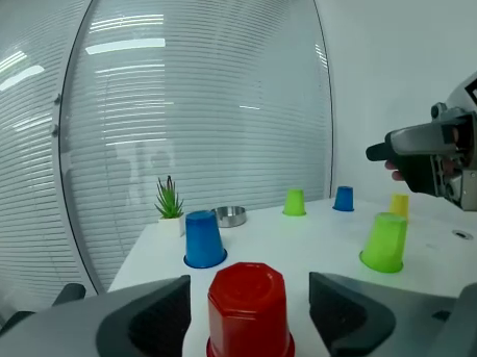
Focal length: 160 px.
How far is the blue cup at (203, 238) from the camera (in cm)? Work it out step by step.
Physical size ≈ 5.2 cm
Endpoints: (185, 238), (221, 238)
Size in the image = 221 - 185 = 36 px
Depth = focal length · physical size / size in the image = 160 · 5.2 / 36 = 23.1 cm
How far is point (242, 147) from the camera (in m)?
0.533
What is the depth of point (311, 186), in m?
0.694
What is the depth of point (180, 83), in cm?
41.0
